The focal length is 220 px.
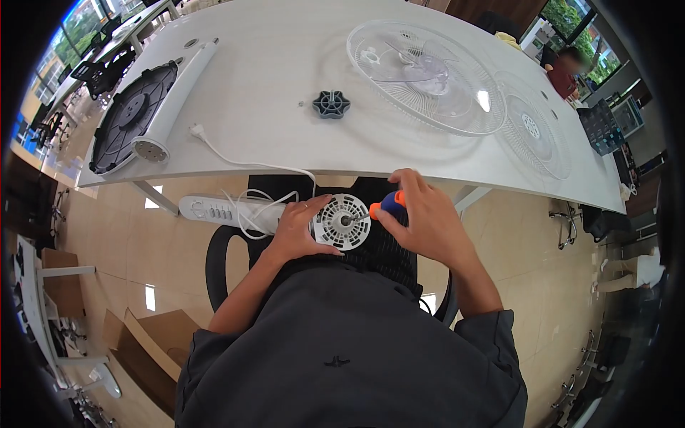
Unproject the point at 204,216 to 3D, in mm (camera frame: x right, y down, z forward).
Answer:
(-341, 3, 477)

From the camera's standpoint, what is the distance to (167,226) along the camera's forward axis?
1044 mm

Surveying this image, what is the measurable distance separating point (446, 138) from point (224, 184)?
122.9 centimetres

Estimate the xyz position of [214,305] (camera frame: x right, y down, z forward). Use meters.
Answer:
(-0.291, 0.209, 0.420)

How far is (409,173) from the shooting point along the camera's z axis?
269mm

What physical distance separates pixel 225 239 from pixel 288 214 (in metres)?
0.189

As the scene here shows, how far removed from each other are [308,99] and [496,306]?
0.550 meters

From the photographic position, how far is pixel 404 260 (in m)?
0.481

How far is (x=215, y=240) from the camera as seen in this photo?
463 millimetres

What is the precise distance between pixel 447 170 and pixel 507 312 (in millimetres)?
315

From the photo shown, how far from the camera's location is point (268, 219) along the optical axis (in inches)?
17.86

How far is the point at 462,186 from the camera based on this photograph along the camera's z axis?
2.713ft

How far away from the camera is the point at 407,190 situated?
0.876 feet

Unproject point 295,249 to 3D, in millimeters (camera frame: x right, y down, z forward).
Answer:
(-82, 62, 397)

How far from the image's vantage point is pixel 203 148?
399 mm

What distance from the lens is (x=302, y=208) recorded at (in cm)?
41.3
